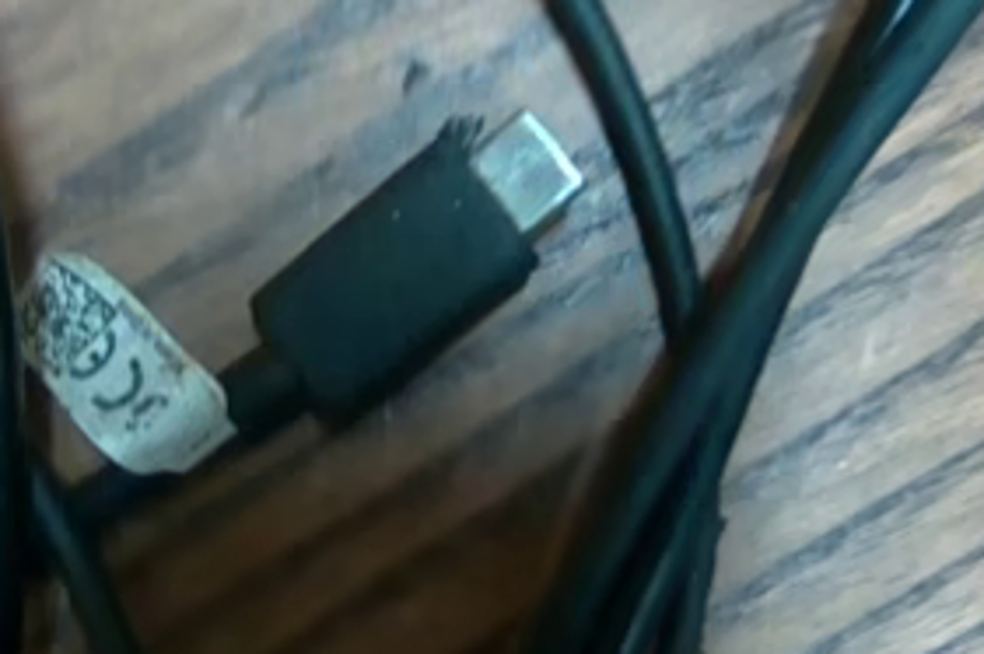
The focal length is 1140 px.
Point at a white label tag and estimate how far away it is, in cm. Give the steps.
Location: (134, 386)
Edges: (28, 285), (201, 458)
Span in pixels = sqrt((201 - 28)^2 + (458 - 285)^2) = 245 px
Physical span ≈ 2.0 cm
Distance = focal length * physical span / span in pixels = 1140 * 2.0 / 245 = 9.3 cm
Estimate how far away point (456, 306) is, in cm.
9.3
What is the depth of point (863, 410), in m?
0.098
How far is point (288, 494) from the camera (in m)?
0.096
